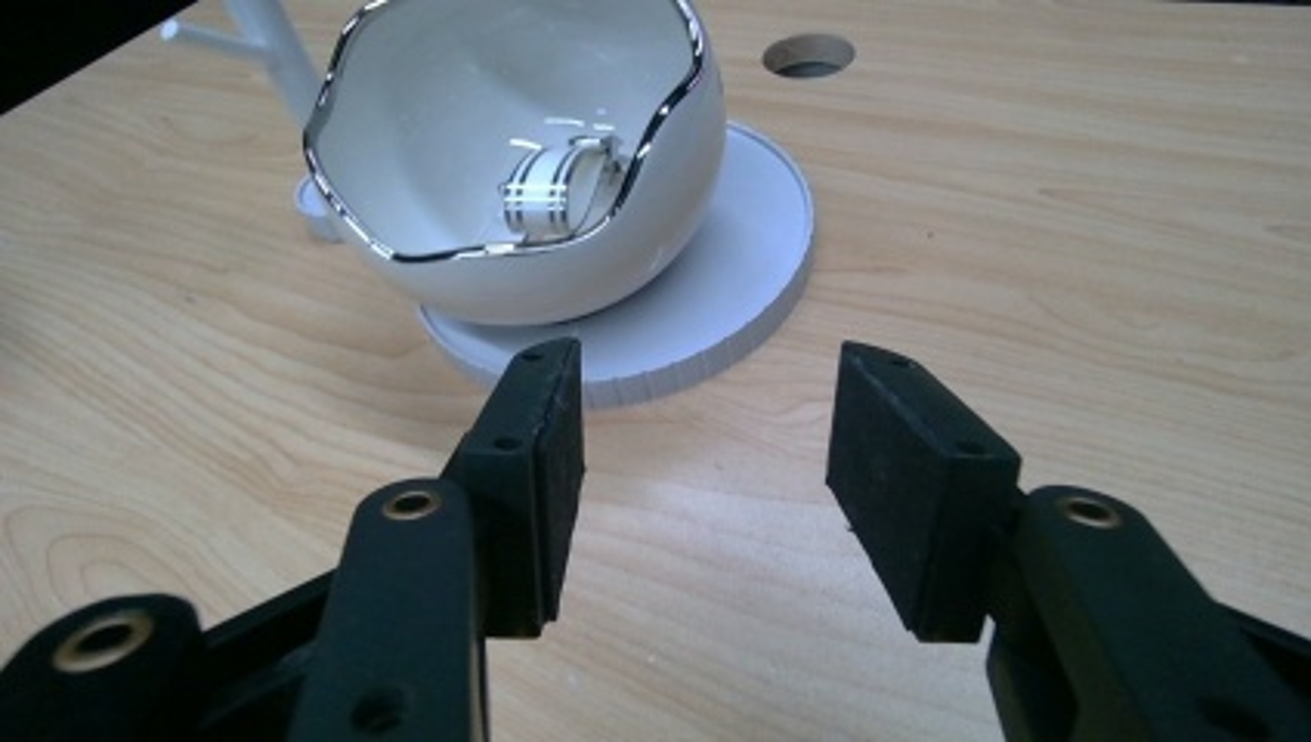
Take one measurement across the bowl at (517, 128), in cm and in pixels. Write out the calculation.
Physical size ~ 12.7 cm
Opposite edges: (307, 162), (718, 162)
Size in the image = 718 - 307 = 411 px
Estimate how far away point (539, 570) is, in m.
0.078
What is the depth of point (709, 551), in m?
0.200
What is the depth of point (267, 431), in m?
0.257
